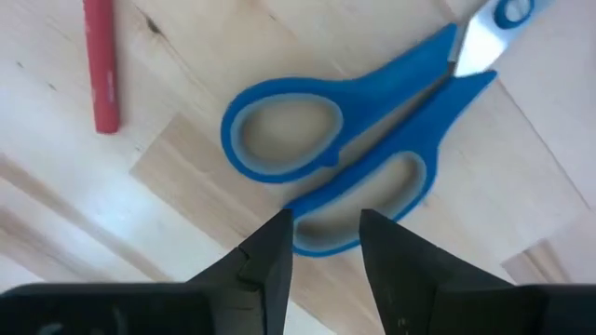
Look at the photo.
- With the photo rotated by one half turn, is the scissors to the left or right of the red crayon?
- Left
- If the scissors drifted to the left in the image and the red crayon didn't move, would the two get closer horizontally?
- Yes
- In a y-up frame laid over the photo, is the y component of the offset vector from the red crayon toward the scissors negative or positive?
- Negative
